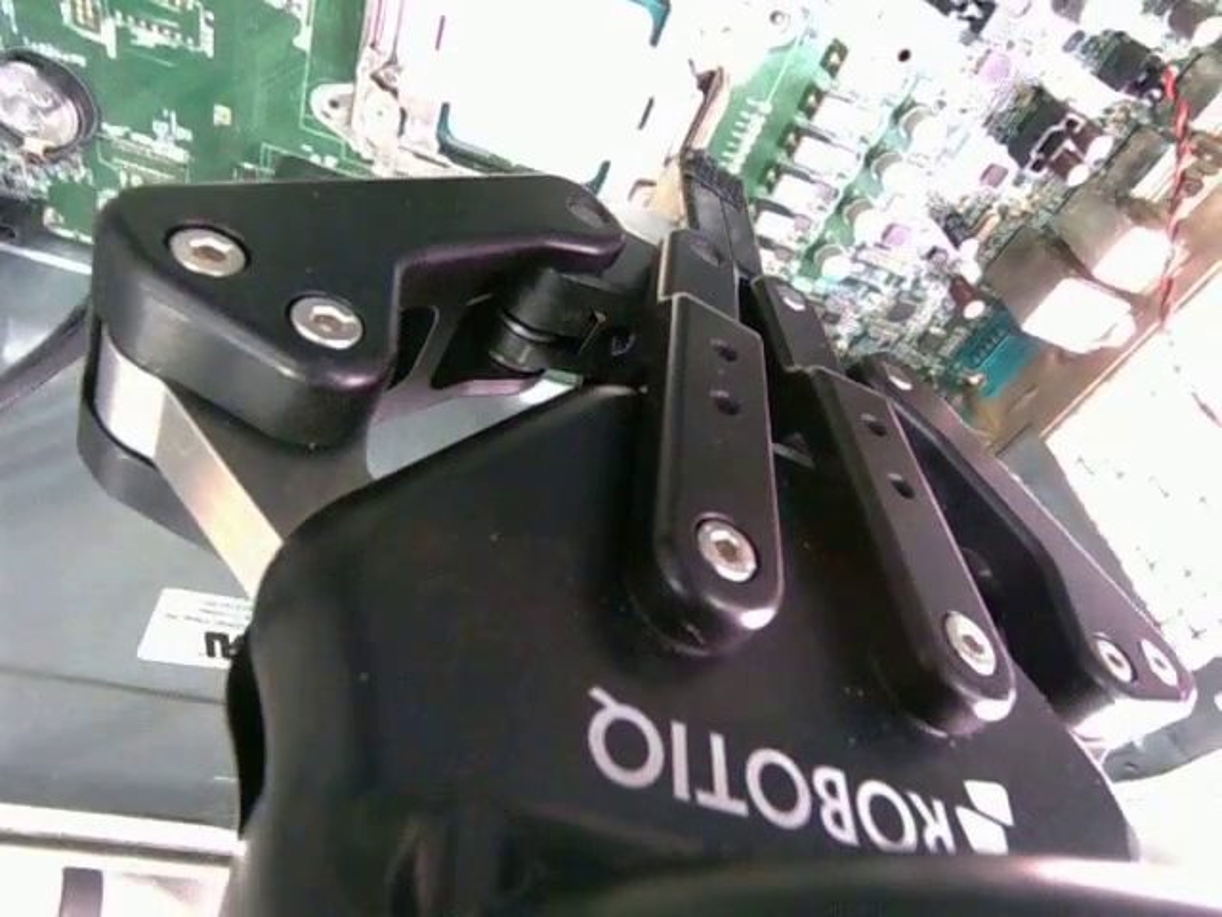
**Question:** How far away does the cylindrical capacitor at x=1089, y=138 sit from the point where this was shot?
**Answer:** around 183 millimeters

